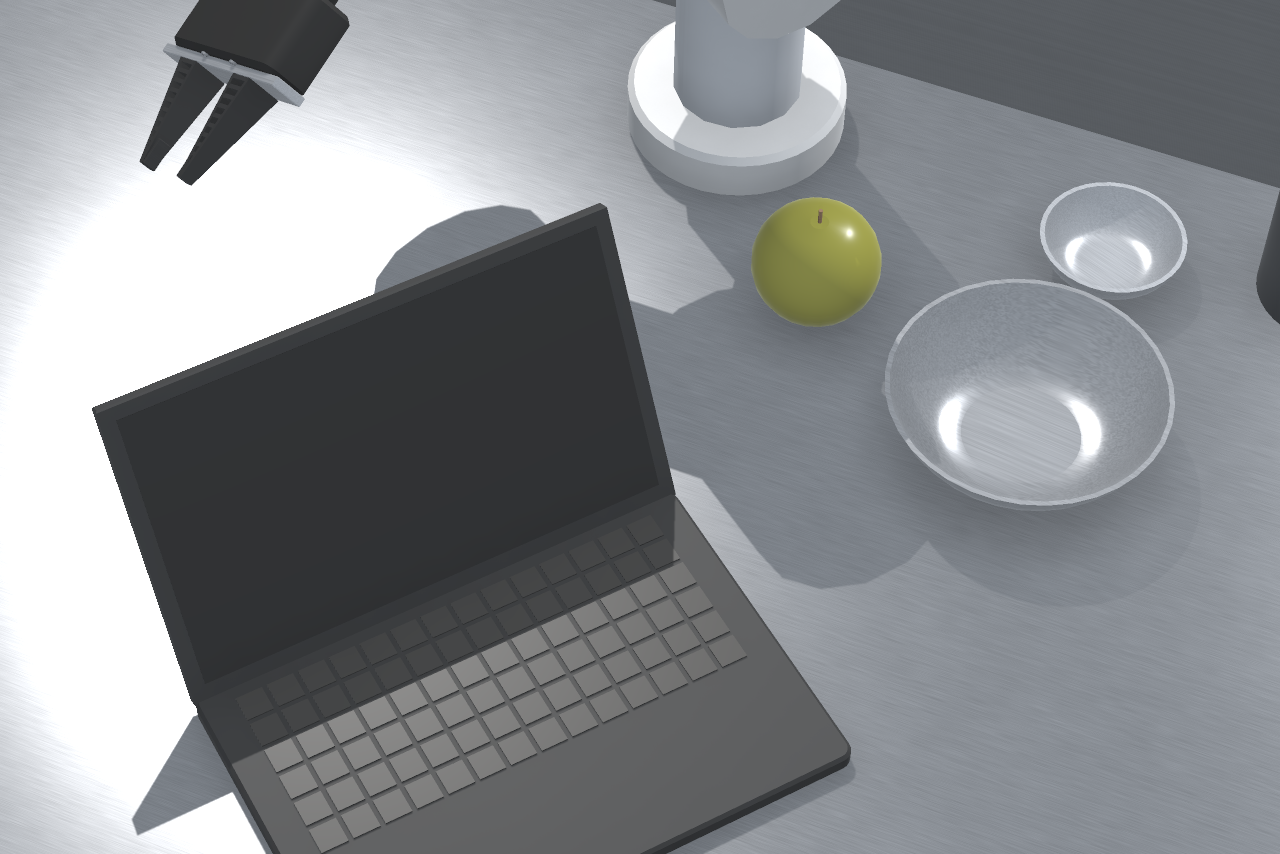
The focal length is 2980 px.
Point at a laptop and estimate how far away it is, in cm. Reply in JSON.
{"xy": [458, 575], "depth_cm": 169.6}
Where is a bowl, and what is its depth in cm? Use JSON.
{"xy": [1113, 240], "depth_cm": 187.8}
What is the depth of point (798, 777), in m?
1.625
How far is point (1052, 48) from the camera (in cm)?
237.1
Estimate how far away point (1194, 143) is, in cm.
238.7
